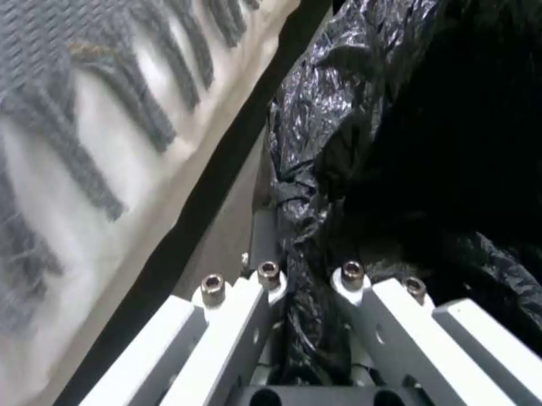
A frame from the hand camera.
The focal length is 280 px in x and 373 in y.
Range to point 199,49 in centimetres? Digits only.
30.4
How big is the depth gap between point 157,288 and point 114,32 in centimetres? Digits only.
8.1
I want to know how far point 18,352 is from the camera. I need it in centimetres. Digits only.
15.8
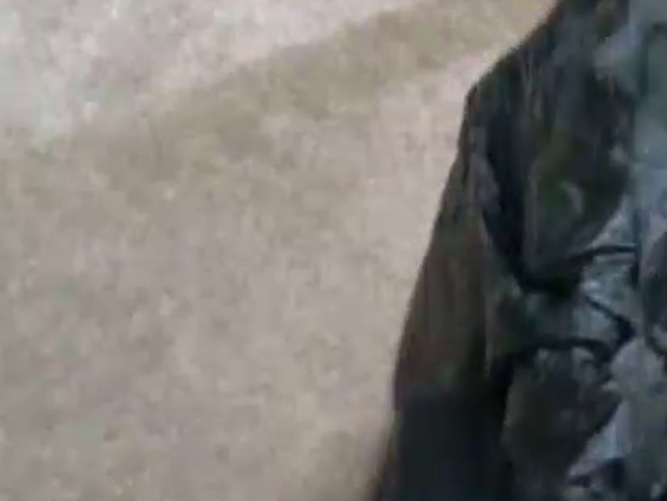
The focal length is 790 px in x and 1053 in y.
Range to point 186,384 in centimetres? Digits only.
36.7
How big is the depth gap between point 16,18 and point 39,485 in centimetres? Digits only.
9.2
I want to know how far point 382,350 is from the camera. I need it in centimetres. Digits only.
41.8
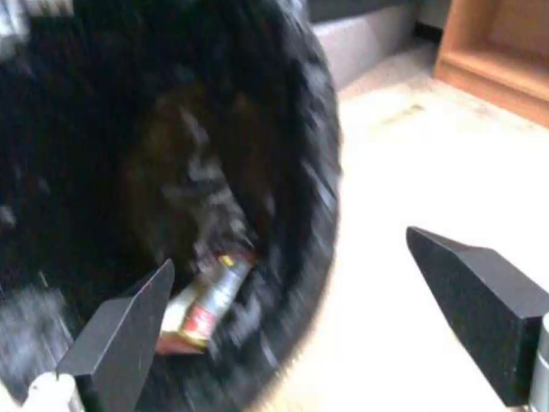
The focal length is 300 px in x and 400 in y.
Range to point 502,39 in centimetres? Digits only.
108.4
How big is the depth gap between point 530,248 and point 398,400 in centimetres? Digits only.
17.1
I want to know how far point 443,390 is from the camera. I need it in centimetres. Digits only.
38.7
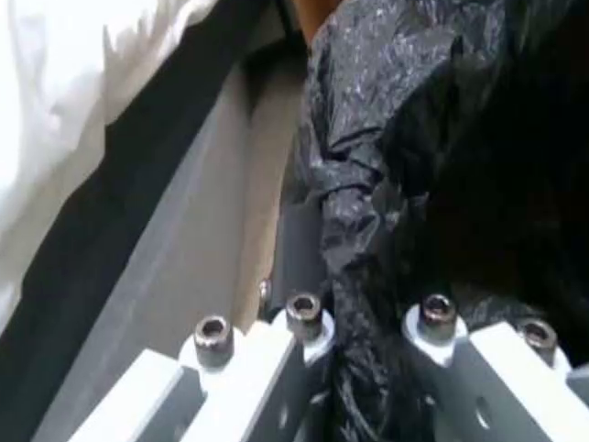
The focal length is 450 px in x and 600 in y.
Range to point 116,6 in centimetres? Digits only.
48.6
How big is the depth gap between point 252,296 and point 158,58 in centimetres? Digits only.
14.7
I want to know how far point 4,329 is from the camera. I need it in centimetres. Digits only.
36.8
